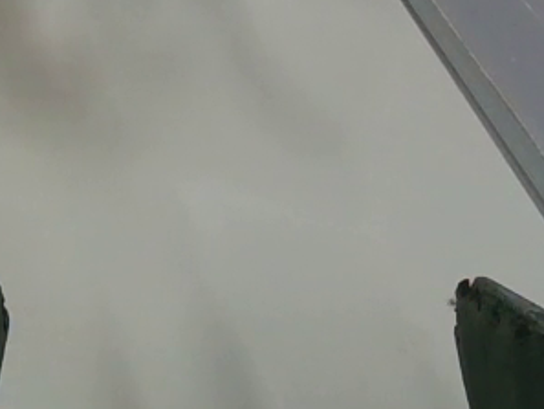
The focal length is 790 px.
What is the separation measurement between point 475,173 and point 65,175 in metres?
0.170

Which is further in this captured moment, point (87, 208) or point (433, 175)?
point (433, 175)

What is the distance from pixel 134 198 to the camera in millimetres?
283

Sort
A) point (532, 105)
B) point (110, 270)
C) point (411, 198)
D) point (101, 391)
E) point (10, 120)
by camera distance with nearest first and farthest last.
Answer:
point (101, 391) < point (110, 270) < point (10, 120) < point (411, 198) < point (532, 105)

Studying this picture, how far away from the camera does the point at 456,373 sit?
273 mm

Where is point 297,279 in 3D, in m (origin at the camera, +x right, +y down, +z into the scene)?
(0.009, 0.026, 0.280)

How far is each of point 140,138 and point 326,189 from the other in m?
0.075

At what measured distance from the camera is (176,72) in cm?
33.0

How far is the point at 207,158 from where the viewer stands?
304 millimetres

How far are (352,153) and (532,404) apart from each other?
0.720ft

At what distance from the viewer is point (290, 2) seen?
38.1 cm

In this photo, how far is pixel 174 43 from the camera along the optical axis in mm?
341

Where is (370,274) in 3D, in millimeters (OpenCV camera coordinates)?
(36, 25, 290)

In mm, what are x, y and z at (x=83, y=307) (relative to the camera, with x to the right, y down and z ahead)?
(-60, 33, 250)

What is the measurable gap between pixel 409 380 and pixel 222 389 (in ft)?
0.211

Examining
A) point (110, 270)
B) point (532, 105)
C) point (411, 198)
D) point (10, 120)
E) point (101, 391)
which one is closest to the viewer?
point (101, 391)

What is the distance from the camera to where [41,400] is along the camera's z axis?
0.228 metres

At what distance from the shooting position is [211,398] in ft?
0.798

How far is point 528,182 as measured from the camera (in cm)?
37.0

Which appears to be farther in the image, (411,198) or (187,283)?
(411,198)

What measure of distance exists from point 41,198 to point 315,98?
130 millimetres

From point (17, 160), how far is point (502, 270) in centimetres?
18.6

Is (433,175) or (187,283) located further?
(433,175)
